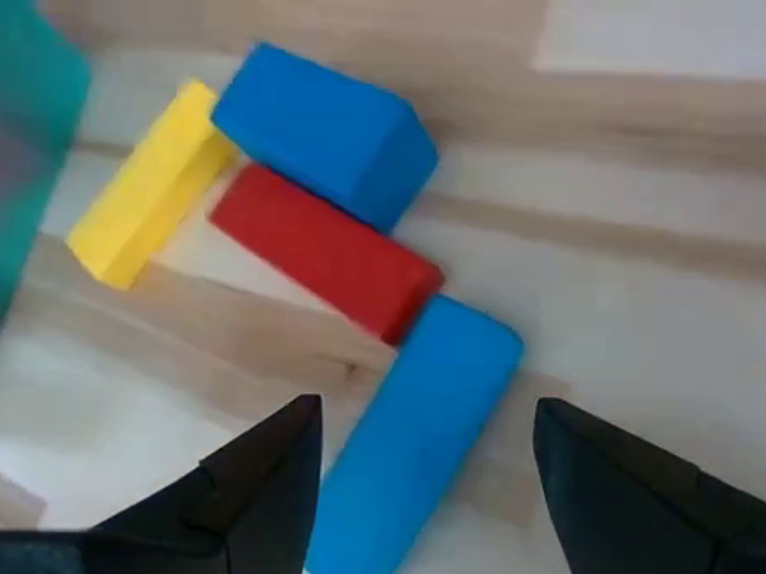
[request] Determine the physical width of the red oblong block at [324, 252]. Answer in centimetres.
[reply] 2.4 centimetres
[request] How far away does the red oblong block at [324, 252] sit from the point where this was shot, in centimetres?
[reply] 15.8 centimetres
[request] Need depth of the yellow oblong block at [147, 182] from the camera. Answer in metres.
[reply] 0.194 metres
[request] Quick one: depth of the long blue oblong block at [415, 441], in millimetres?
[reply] 133 millimetres
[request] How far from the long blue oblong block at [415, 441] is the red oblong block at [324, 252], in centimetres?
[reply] 5.8 centimetres
